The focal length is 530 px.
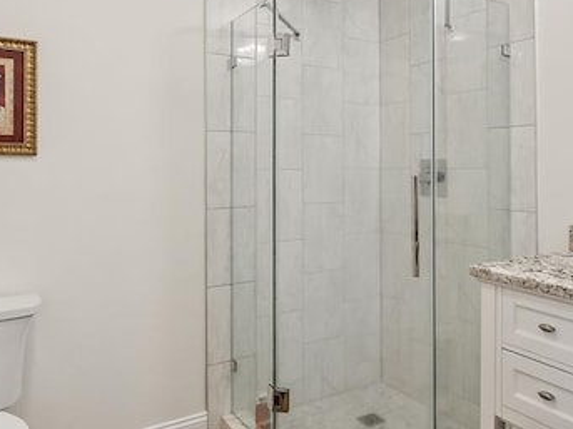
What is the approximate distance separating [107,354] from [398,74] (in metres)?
1.75

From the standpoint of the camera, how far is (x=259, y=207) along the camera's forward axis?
7.92 ft

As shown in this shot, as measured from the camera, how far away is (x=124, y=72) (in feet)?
7.54

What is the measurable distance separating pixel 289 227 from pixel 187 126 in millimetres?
654

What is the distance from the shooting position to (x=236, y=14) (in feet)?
8.28

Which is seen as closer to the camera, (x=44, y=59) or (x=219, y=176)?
(x=44, y=59)

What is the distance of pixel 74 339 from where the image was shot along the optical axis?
7.56 feet

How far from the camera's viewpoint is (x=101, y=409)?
93.8 inches

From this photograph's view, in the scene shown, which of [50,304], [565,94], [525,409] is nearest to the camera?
[525,409]

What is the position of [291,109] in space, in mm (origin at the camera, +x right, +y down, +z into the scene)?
(28, -462, 2301)

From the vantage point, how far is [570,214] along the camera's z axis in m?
1.93

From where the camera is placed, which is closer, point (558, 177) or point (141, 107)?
point (558, 177)

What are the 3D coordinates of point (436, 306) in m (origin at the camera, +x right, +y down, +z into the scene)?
(0.62, 0.37, 2.15)

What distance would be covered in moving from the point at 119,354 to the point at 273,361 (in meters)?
0.65

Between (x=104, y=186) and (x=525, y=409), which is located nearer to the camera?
(x=525, y=409)

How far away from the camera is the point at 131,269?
239cm

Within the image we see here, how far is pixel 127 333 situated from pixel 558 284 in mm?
1757

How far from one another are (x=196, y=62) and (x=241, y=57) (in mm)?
204

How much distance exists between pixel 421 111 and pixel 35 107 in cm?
153

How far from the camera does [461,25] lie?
2.09 meters

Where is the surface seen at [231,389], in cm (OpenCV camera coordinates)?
(-25, 82, 265)

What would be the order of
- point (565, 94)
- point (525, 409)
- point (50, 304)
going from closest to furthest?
point (525, 409) → point (565, 94) → point (50, 304)

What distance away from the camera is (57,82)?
2190mm
